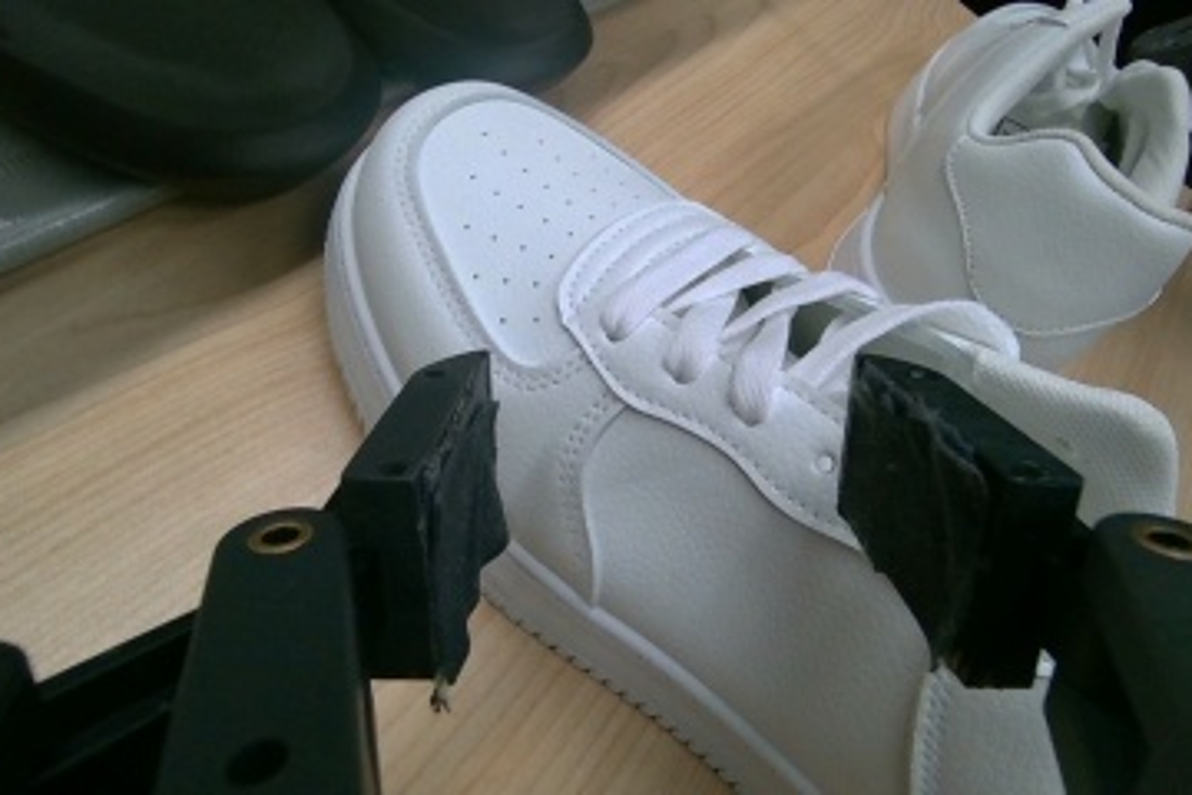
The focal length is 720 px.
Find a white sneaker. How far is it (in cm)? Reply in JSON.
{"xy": [518, 250], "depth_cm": 16.4}
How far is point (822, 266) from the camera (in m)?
0.288
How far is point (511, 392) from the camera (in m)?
0.154
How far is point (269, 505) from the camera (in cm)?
17.4
